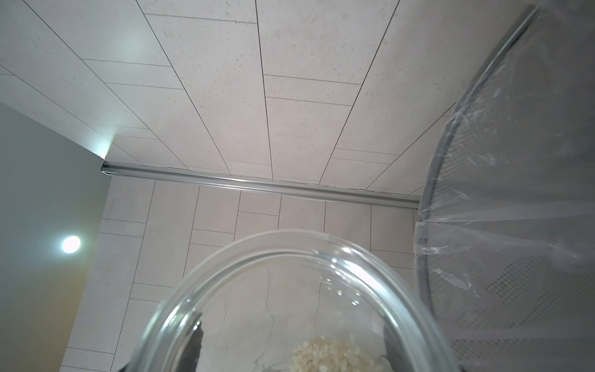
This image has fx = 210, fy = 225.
[request] Estimate the straight-line distance from the gripper tips to the off-white moldy rice seen at (339, 359). (Unit: cm) Roughly is fine.
[reply] 3
